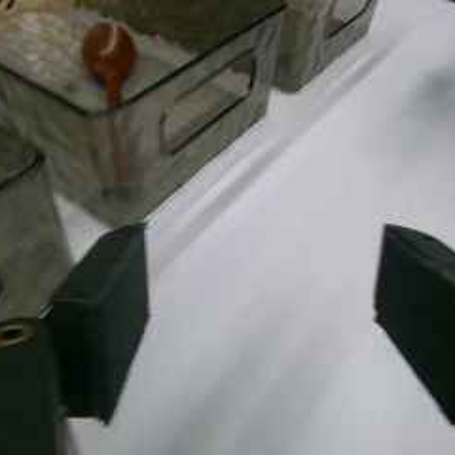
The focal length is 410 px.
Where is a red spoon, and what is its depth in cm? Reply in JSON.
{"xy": [110, 57], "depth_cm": 30.5}
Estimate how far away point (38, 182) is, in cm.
14.8
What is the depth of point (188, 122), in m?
0.29
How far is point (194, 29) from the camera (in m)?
0.30
